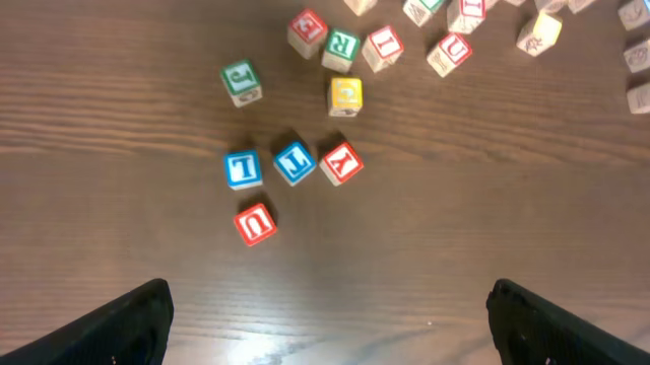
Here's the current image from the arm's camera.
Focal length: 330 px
Scanning the photo from top to bottom, do you reach the green-edged block at (343,42) after the blue block at (242,161)?
no
If the blue block at (242,161) were pushed sideways until it fit snugly against the green-edged block at (343,42), which way would it travel in the photo, left or right?
right
If someone named the wrong side of the blue block at (242,161) for the yellow block at (346,85) from the camera's view, which side would a correction say: left or right?
right
